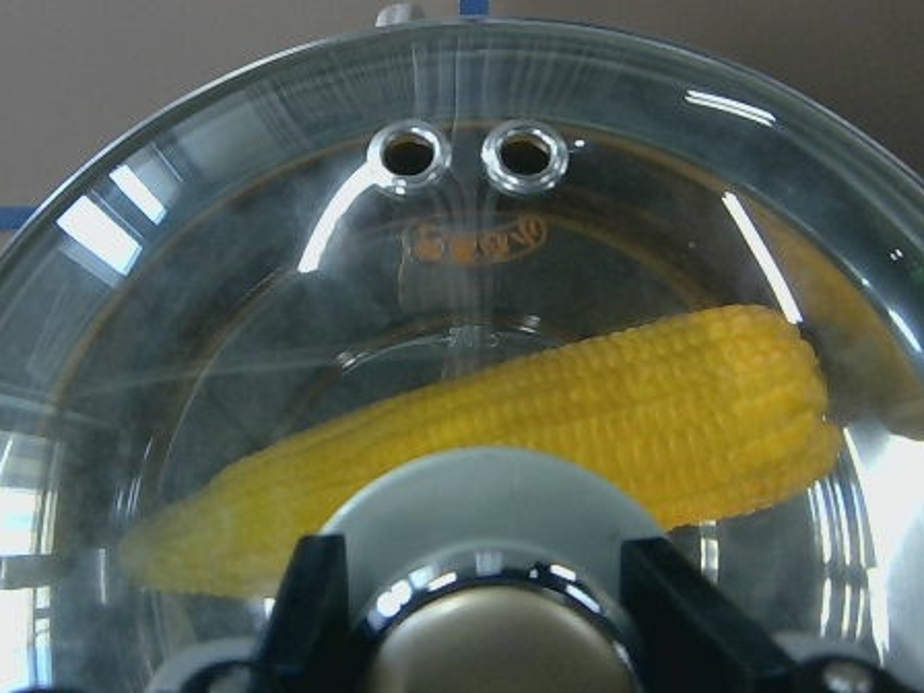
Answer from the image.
In order to align with the corn at x=694, y=411, should the arm translate left or right? right
In the gripper frame, how far must I translate up or down so I'm aligned with the corn at x=694, y=411, in cm? Positive means down. -1.1
How far should the end effector advance along its axis to be level with the corn at x=694, y=411, in cm? 6.2
